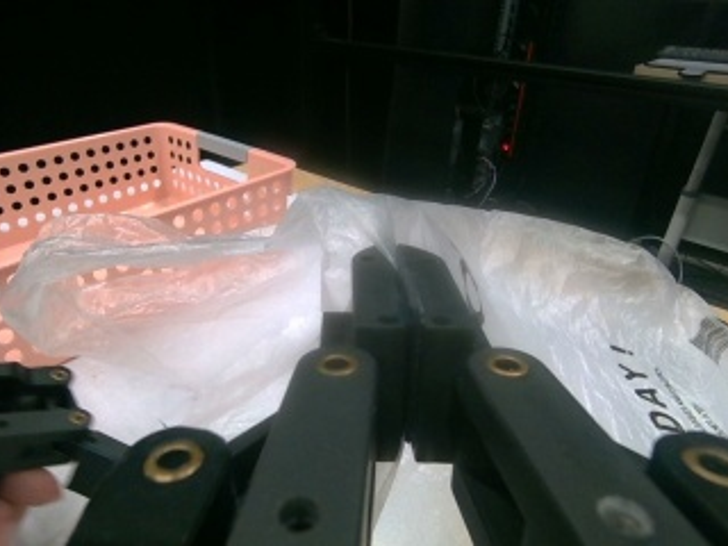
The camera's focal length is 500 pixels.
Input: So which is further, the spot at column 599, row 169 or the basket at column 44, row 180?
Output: The spot at column 599, row 169.
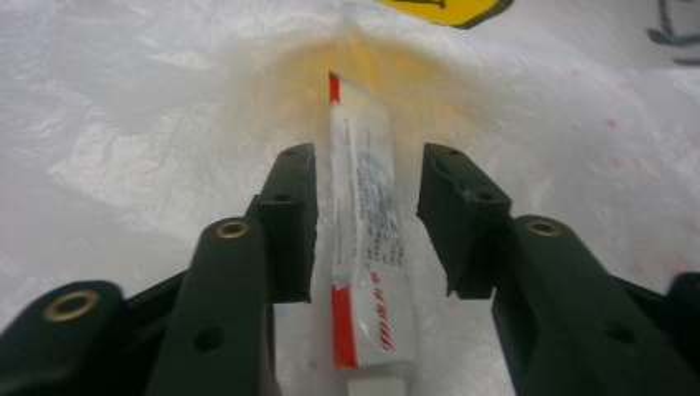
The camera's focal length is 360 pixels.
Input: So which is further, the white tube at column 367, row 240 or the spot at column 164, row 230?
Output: The spot at column 164, row 230.
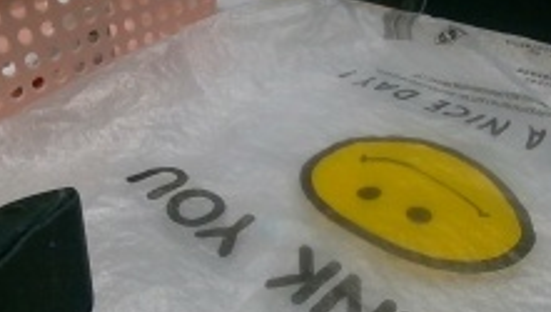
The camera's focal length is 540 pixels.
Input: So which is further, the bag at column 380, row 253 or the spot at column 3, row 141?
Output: The spot at column 3, row 141.
